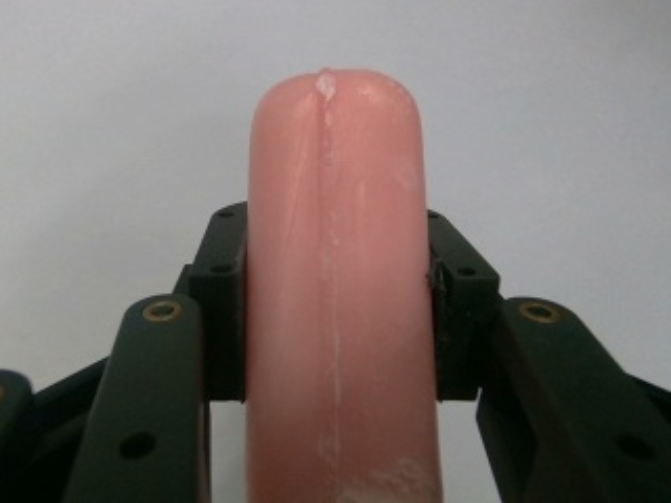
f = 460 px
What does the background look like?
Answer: a plain pale grey surface
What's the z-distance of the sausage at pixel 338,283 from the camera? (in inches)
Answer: about 3.0 inches
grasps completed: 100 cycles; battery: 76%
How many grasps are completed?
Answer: 100 cycles
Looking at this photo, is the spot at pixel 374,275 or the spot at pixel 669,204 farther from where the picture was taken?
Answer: the spot at pixel 669,204
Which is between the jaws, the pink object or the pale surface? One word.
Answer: pink
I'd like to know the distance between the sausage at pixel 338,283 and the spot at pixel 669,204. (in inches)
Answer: about 8.6 inches
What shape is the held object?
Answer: long with a rounded end
